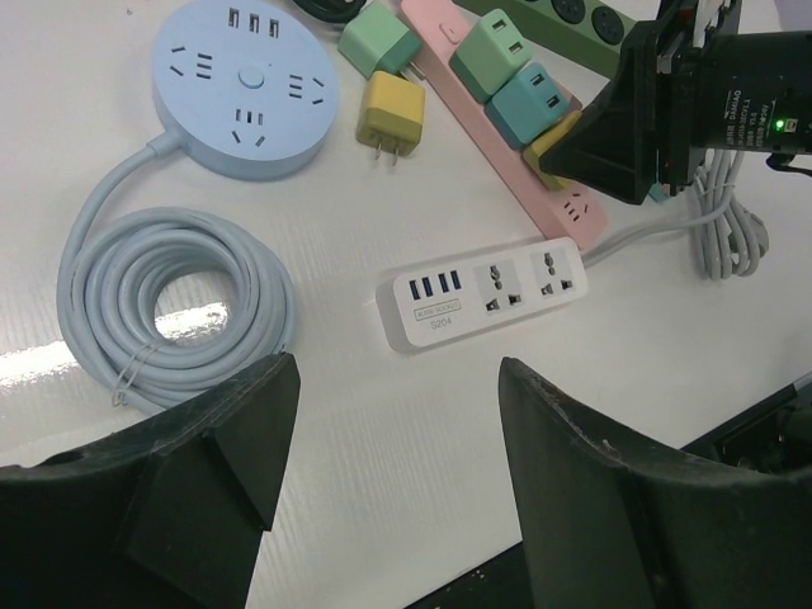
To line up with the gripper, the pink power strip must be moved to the left in this image.
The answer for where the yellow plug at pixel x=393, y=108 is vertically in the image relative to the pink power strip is up.
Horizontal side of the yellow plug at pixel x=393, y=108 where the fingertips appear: right
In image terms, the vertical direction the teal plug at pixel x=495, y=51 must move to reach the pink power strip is down.
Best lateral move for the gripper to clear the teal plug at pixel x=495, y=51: left.
